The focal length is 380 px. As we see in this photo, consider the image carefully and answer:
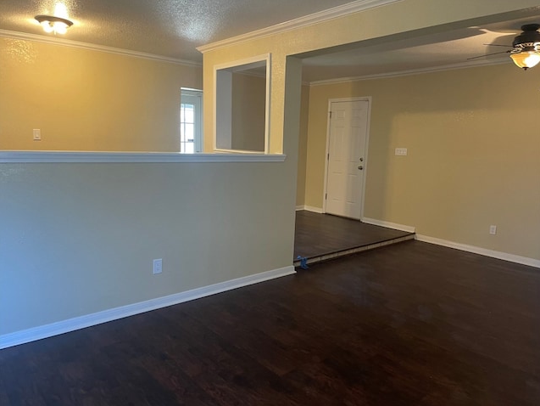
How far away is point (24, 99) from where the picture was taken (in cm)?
425

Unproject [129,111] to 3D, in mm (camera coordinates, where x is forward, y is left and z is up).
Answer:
(4963, 1850, 1199)

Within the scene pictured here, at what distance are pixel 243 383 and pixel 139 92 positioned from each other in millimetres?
4077

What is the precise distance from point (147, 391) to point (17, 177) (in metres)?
1.57

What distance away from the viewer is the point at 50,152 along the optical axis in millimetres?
2496

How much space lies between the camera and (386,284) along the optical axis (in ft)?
12.4

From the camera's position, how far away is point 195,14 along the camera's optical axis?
3256 mm

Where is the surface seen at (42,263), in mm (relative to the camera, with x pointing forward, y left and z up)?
(2588, 1557, -415)

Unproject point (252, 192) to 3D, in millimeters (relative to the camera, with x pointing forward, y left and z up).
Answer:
(3621, 171, 102)

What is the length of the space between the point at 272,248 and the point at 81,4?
2.74 metres

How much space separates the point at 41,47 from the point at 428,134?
5.05m

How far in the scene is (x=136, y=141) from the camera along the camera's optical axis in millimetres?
5068

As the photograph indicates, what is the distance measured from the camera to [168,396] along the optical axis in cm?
206

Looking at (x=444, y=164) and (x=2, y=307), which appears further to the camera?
(x=444, y=164)

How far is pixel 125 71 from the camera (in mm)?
4865

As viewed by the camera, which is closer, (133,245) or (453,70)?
(133,245)

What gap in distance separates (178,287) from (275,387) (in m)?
1.40

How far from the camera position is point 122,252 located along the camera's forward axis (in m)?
2.91

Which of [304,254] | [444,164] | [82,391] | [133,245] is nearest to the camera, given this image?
[82,391]

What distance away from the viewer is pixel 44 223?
2.56 m

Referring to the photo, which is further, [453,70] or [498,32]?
[453,70]

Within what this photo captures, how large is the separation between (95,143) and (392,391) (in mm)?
4333

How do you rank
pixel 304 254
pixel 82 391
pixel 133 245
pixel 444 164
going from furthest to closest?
1. pixel 444 164
2. pixel 304 254
3. pixel 133 245
4. pixel 82 391
